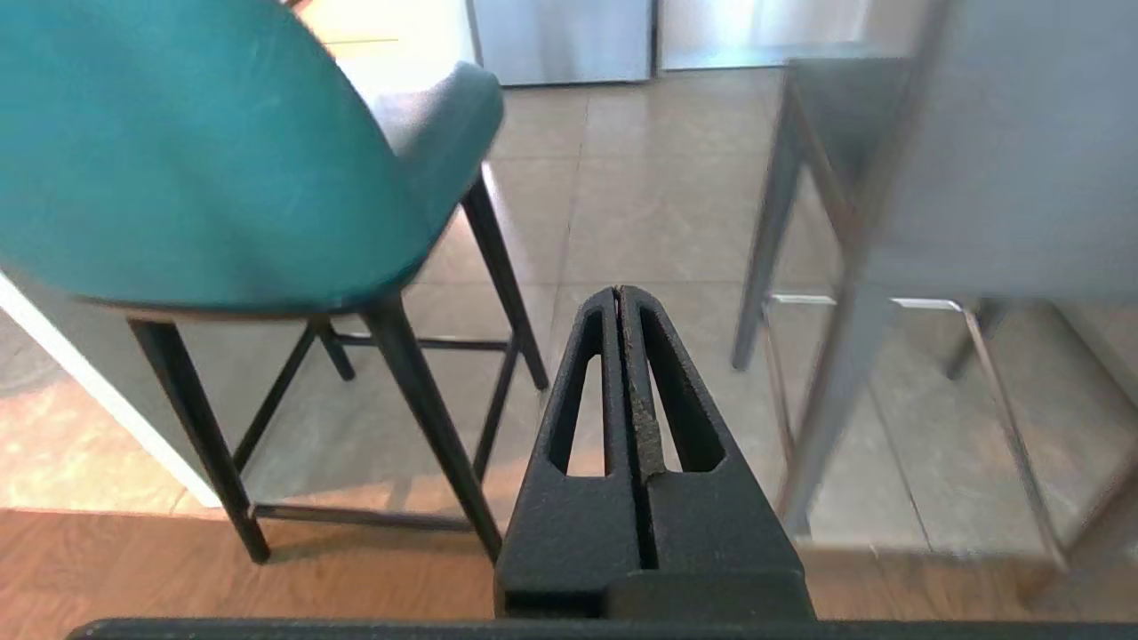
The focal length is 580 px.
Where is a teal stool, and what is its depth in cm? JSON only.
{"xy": [177, 151], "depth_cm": 33.8}
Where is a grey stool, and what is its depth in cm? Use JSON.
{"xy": [1004, 151], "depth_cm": 35.8}
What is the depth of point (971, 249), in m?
0.410
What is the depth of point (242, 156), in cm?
34.6
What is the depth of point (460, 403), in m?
1.073
